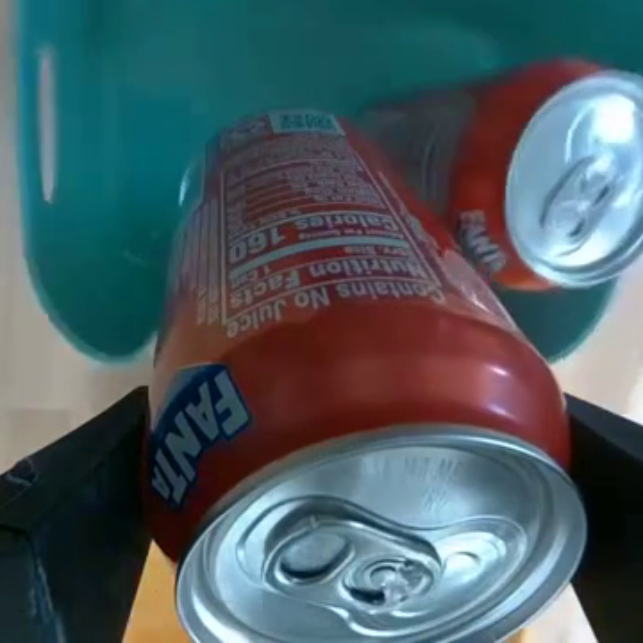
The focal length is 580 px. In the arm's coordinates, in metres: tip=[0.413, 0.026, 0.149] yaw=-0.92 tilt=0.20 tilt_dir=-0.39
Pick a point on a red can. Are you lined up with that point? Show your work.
Red can: at (363, 499)
Where the gripper would land: (360, 420)
Offset right in the image ~ -0.009 m
Offset up in the image ~ 0.004 m
Image right, in the arm's axes = (cos(yaw), sin(yaw)) = (cos(-0.92), sin(-0.92)) = (0.606, -0.796)
Image up, in the arm's axes = (-sin(yaw), cos(yaw)) = (0.796, 0.606)
Move = offset right * image right + offset up * image up = -0.009 * (0.606, -0.796) + 0.004 * (0.796, 0.606) = (-0.002, 0.010) m
New position = tip + move = (0.413, 0.026) + (-0.002, 0.010) = (0.411, 0.036) m
Length of the move = sqrt((-0.002)**2 + 0.010**2) = 0.010 m
Lined up (within 0.02 m)? 0.010 < 0.02, so yes
